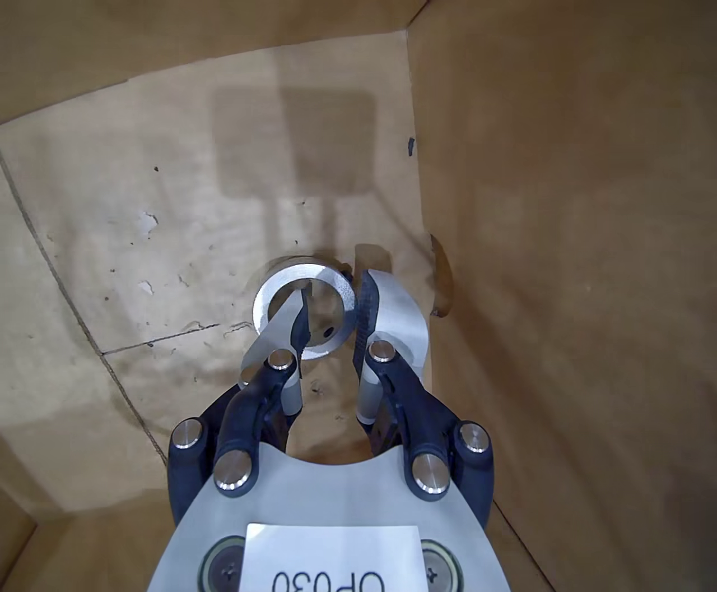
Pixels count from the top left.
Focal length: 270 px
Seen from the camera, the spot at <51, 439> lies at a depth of 18.7 inches.
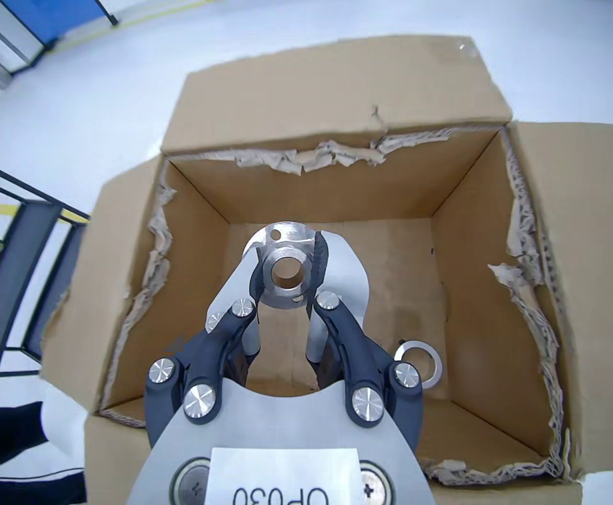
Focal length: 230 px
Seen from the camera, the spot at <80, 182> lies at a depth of 60.7 inches.
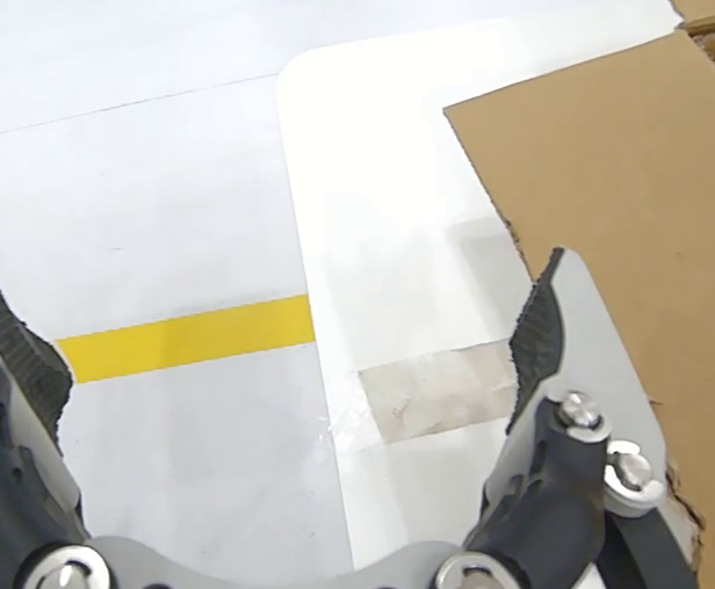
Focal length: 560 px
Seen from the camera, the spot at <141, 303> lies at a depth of 42.3 inches.
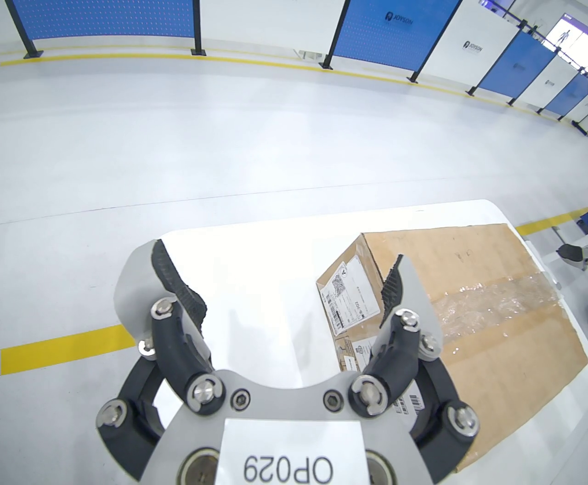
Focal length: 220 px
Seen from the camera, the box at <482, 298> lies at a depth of 10.3 inches.
